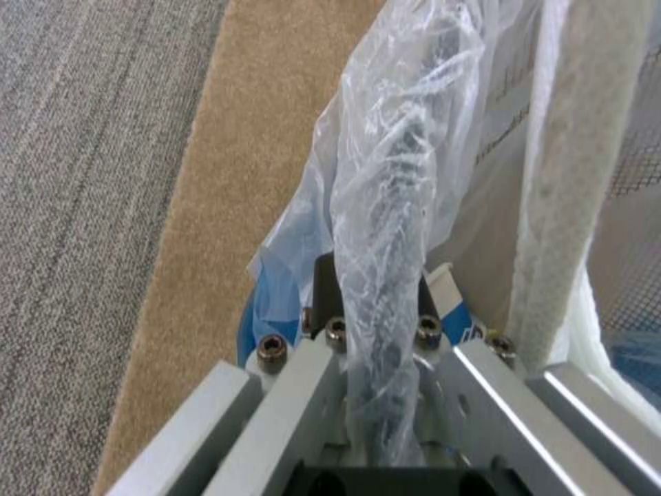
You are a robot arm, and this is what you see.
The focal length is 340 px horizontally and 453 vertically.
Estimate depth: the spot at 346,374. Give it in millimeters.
101

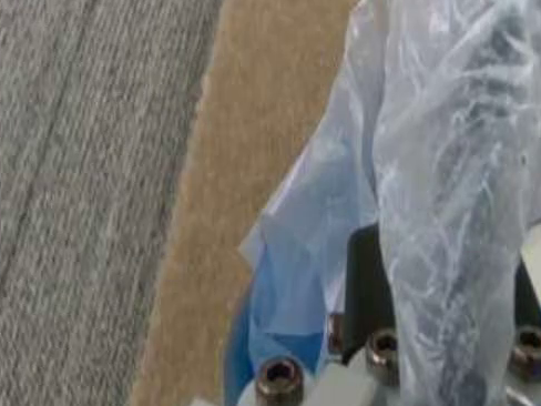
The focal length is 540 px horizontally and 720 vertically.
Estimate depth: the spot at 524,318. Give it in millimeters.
103

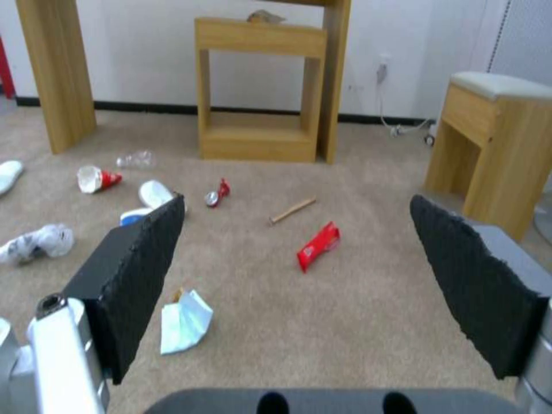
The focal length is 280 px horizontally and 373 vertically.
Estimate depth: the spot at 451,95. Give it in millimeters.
1160

